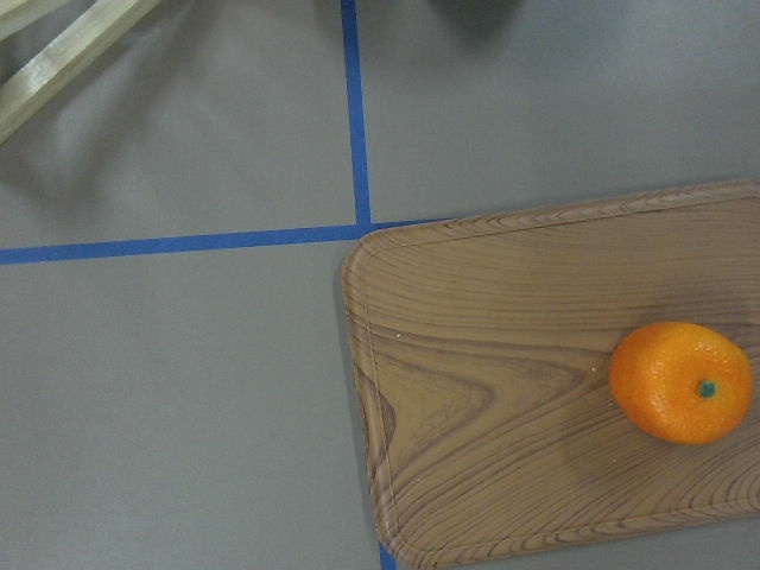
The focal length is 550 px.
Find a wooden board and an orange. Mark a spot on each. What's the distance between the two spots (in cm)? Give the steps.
Wooden board: at (489, 320), depth: about 35.6 cm
Orange: at (679, 377), depth: about 31.2 cm
Difference in the image plane: about 10.3 cm
Depth difference = 35.6 - 31.2 = 4.4 cm
Straight-line distance = sqrt(difference in the image plane^2 + depth difference^2) = sqrt(10.3^2 + 4.4^2) = 11.2 cm
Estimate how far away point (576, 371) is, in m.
0.357
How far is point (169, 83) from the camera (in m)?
0.374
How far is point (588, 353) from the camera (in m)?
0.358
